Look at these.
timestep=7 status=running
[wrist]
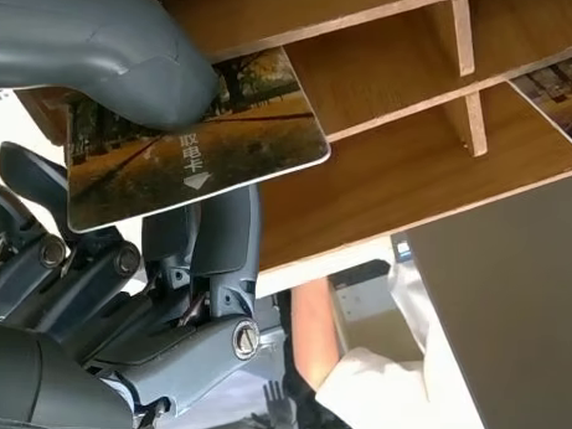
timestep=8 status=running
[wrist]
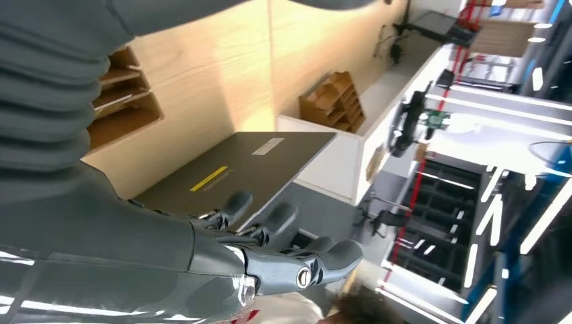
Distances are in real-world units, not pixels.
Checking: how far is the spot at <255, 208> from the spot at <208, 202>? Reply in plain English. A string stretched from the spot at <255, 208> to the spot at <208, 202> would measure 3.3 inches.
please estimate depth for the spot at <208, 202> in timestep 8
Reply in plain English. Along the camera's viewing axis, the spot at <208, 202> in timestep 8 is 16.3 inches out.
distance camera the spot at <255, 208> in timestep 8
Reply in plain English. Looking through the camera, the spot at <255, 208> in timestep 8 is about 14.6 inches away.
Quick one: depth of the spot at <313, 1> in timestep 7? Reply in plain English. The z-distance from the camera to the spot at <313, 1> in timestep 7 is 5.0 inches.
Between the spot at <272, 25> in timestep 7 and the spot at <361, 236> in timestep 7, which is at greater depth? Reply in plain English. Between the spot at <361, 236> in timestep 7 and the spot at <272, 25> in timestep 7, the one that lies farther from the camera is the spot at <361, 236> in timestep 7.
